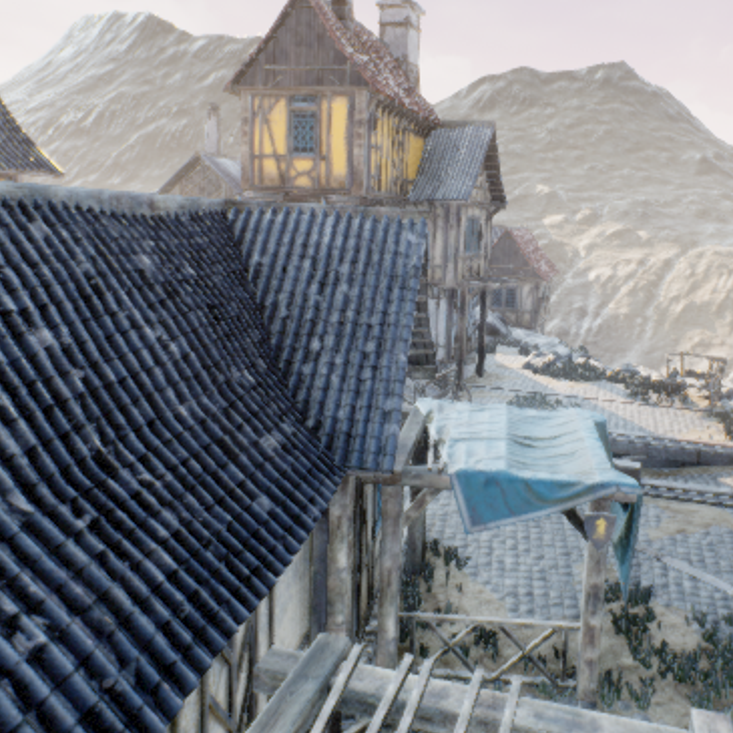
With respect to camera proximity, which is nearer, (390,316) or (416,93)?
(390,316)

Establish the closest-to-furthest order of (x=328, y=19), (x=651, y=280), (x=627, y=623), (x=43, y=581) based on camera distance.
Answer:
1. (x=43, y=581)
2. (x=627, y=623)
3. (x=328, y=19)
4. (x=651, y=280)

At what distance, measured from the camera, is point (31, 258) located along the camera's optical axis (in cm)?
573

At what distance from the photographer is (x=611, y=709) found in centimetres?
865

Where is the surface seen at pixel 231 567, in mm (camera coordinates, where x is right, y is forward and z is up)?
(-962, 5341, -1485)

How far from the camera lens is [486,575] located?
469 inches

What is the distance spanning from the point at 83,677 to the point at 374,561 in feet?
22.1

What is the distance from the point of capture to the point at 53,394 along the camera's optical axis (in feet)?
17.0

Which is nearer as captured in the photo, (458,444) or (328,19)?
(458,444)

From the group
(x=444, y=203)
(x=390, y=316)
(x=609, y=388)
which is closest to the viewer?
(x=390, y=316)

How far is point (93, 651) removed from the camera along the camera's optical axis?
13.2ft

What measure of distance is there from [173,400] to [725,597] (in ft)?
32.9

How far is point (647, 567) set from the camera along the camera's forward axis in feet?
39.2

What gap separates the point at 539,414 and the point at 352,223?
463cm

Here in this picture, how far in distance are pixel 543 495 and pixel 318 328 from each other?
12.0 ft

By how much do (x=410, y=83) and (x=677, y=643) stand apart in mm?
20985

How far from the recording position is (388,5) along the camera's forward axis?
23.9m

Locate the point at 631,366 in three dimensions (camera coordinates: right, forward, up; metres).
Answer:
(11.62, 26.74, 0.02)

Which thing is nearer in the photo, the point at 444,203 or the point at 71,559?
the point at 71,559

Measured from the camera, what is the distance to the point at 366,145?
18.7m

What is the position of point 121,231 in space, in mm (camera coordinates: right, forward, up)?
(-2488, 7123, 1452)

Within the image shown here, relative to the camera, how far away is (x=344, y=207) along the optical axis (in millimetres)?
9508

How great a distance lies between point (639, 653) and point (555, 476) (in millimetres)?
3414
